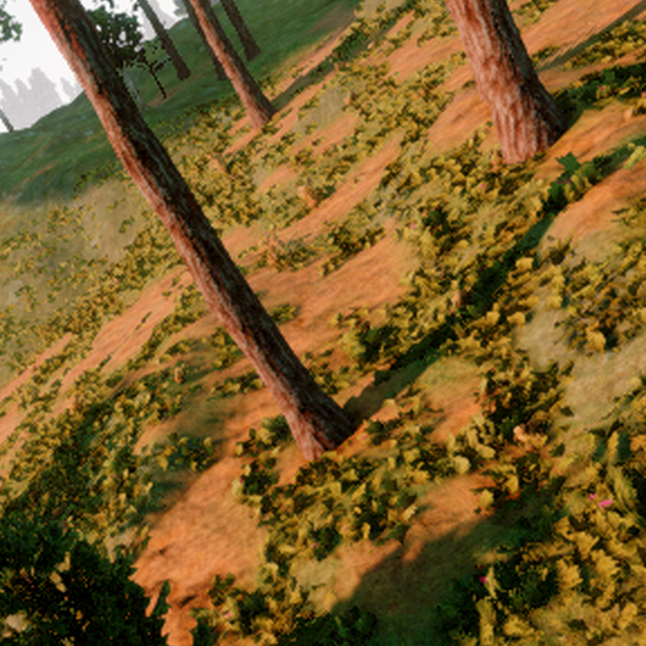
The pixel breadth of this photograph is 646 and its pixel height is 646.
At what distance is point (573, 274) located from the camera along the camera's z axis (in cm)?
920

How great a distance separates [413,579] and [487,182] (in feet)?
26.9

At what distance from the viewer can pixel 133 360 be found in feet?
61.1

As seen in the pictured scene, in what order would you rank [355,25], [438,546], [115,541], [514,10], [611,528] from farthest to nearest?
[355,25] → [514,10] → [115,541] → [438,546] → [611,528]

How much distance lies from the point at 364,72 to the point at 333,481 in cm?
2005

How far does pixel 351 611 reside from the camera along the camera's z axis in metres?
7.02

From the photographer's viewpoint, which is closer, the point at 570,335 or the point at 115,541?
the point at 570,335

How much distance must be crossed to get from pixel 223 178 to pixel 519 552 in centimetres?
2400

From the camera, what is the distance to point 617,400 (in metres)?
6.96

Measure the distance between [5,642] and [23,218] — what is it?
115 feet

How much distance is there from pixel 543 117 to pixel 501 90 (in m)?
0.84

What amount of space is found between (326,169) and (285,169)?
8.53ft

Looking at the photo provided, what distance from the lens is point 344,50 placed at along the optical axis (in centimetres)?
3270

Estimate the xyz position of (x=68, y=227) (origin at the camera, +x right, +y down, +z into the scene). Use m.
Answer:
(-12.55, -4.46, 35.27)

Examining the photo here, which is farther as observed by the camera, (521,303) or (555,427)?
(521,303)

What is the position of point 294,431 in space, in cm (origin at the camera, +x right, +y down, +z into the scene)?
(-44, 163, 1040)

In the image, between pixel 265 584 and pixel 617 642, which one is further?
pixel 265 584

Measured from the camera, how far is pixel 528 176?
41.7 feet

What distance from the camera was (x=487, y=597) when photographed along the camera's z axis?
606 centimetres

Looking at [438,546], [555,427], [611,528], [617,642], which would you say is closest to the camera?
[617,642]

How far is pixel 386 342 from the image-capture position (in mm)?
12260

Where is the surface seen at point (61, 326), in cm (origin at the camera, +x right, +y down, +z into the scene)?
(-1140, 25, 3054)

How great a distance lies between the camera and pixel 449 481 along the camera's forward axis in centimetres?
811
